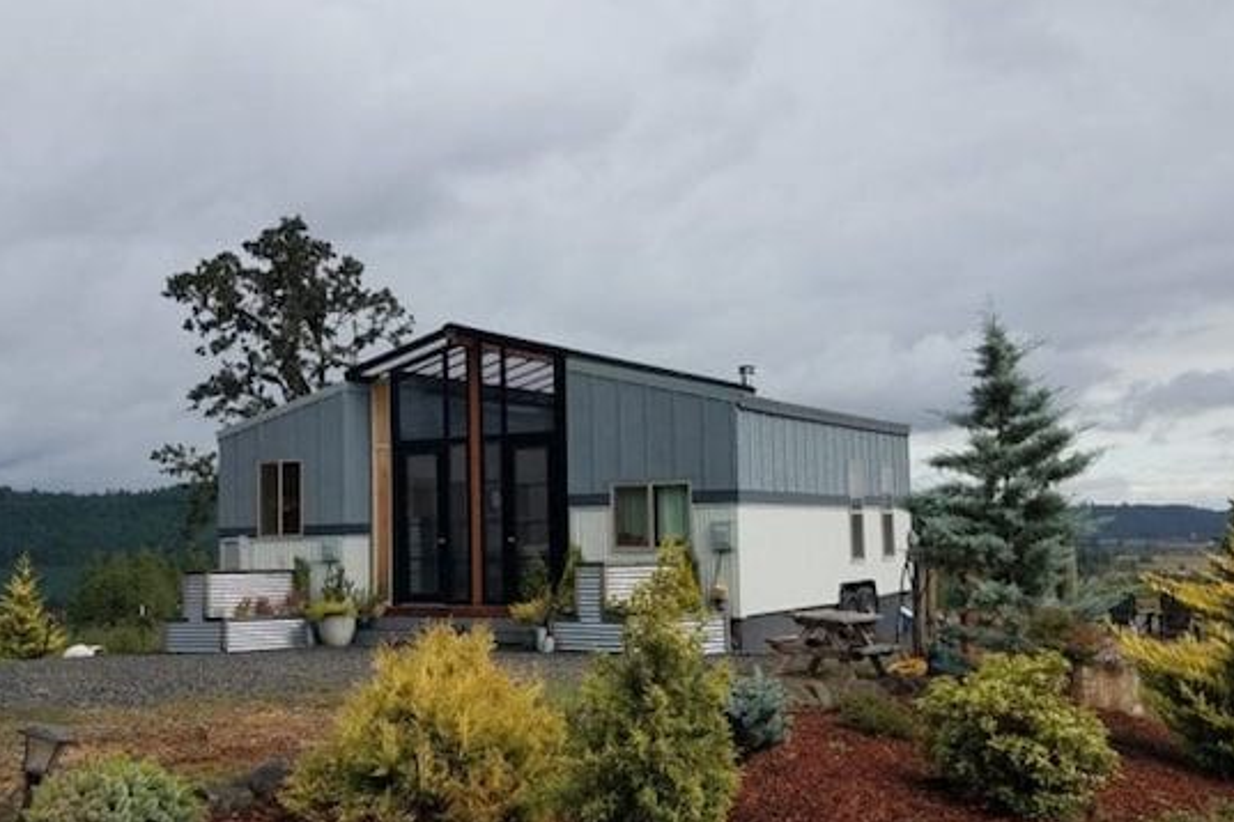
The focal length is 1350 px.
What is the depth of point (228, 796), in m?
6.29
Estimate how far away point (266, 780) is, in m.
6.47
